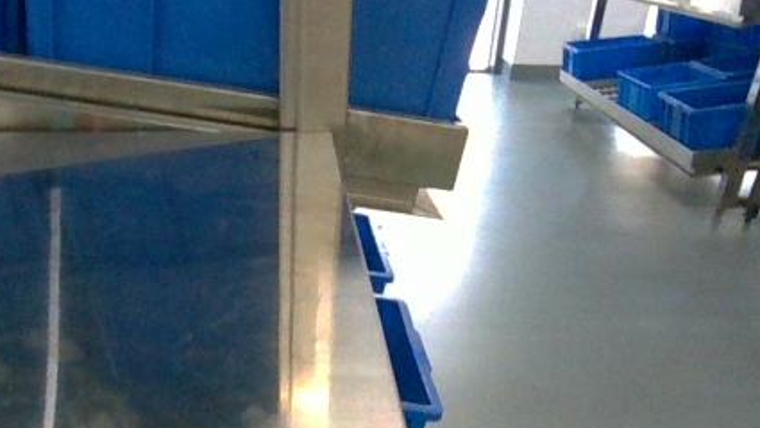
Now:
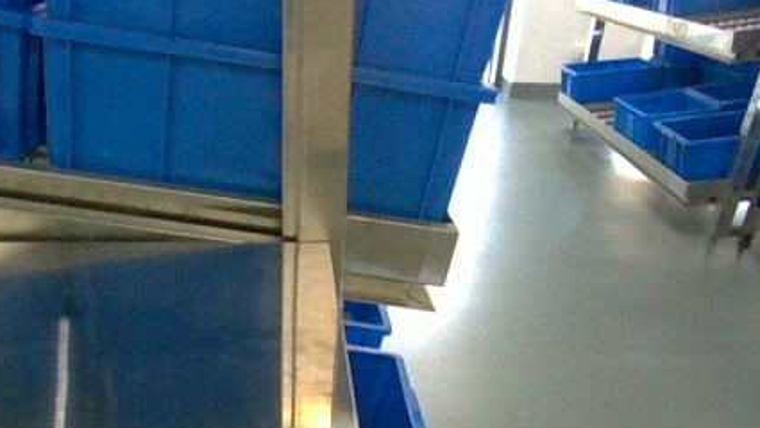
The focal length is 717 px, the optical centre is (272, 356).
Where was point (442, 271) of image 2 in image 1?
[451, 172]
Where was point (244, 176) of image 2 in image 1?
[238, 66]
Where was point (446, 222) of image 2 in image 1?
[455, 121]
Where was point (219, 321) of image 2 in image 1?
[210, 191]
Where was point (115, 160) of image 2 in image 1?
[100, 50]
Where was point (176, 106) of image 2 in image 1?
out of view
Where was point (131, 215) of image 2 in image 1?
[117, 108]
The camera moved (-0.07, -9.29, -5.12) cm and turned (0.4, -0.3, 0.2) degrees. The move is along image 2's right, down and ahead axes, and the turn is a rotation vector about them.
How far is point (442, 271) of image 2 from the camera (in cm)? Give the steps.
Same point in image 1: (451, 172)
Lens distortion: small
With the camera's turn undone = (451, 172) rotated by (-0.4, 0.3, -0.2) degrees = (454, 176)
Shift in y = 176 - 271 = -95 px
Pixels from centre = 176 - 356 = -180 px
Depth = (focal length * move down - pixels from centre * move ahead) / shift = (717 * (-9.29) - (-180) * (-5.12)) / (-95) = (-6660.93 - 921.6) / (-95) = -7582.53 / (-95) = 79.8 cm
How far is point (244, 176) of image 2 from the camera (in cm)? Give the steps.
Same point in image 1: (238, 66)
Lens distortion: small
With the camera's turn undone = (238, 66) rotated by (-0.4, 0.3, -0.2) degrees = (241, 72)
Shift in y = 72 - 176 = -104 px
Pixels from centre = 72 - 356 = -284 px
Depth = (focal length * move down - pixels from centre * move ahead) / shift = (717 * (-9.29) - (-284) * (-5.12)) / (-104) = (-6660.93 - 1454.08) / (-104) = -8115.01 / (-104) = 78.0 cm
